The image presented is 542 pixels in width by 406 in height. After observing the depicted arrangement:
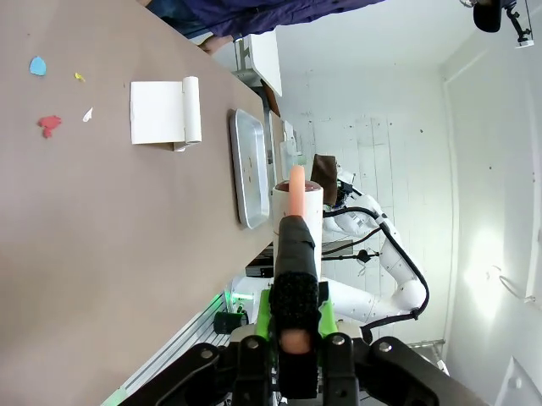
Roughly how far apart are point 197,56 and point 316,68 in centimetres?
329.6

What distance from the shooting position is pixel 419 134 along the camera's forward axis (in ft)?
11.059

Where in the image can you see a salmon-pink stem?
(298,197)

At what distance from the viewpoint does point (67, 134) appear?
30.5 centimetres

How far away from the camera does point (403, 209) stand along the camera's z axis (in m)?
3.532

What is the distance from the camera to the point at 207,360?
0.089 m

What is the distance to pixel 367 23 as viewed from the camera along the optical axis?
95.64 inches

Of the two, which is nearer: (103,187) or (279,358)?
(279,358)

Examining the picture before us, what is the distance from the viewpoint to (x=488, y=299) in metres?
2.423

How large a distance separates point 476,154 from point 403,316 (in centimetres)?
256.6

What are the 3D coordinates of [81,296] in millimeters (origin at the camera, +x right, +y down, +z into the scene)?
(-229, 107, 313)

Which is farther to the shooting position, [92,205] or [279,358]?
[92,205]

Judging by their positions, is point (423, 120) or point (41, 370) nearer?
point (41, 370)

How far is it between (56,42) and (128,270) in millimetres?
326

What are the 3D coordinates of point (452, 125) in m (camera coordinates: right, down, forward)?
(2.185, -0.988, 3.168)

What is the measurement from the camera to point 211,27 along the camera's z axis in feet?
2.218

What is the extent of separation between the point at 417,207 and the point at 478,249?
969mm

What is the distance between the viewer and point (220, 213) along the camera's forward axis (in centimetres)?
75.7
